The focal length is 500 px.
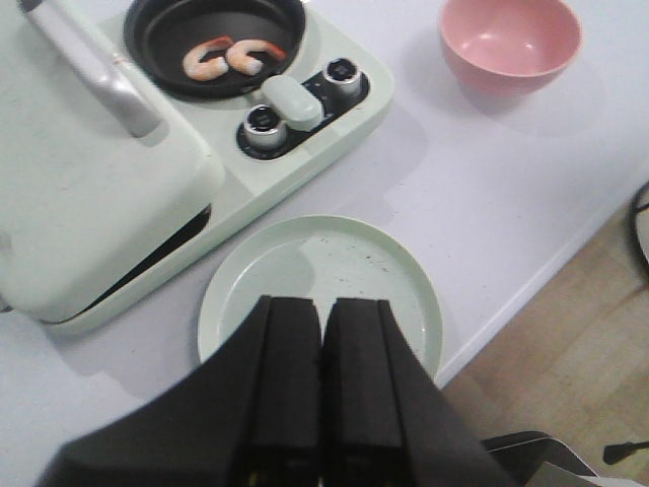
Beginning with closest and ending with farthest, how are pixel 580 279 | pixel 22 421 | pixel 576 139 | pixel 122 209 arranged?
pixel 122 209
pixel 22 421
pixel 576 139
pixel 580 279

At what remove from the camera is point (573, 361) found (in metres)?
1.16

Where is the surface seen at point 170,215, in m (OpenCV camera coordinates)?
(-0.101, -0.003, 0.326)

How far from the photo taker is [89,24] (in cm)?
34.1

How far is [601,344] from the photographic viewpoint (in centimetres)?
118.3

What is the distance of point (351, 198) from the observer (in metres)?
0.46

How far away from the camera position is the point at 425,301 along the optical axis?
394 millimetres

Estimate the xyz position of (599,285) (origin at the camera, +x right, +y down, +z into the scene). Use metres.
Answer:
(0.686, 0.162, 1.253)

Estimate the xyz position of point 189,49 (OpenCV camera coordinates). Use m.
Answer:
(-0.129, -0.163, 0.474)

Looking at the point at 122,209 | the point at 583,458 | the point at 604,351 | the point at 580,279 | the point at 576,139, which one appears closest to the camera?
the point at 122,209

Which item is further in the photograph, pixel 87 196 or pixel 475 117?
pixel 475 117

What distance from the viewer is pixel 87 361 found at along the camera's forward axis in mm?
384

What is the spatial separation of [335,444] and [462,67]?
1.455 ft

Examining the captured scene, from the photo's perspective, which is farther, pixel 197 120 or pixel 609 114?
pixel 609 114

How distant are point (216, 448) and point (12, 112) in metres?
0.37

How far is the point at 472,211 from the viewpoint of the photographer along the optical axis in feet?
1.47

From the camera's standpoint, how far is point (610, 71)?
0.53 metres

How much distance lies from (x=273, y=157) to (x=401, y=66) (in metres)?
0.21

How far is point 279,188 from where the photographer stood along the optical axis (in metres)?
0.40

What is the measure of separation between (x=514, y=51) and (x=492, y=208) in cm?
18.9

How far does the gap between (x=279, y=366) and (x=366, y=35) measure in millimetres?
528

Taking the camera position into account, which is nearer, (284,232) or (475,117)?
(284,232)

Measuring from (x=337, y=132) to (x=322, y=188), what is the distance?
6.3 centimetres
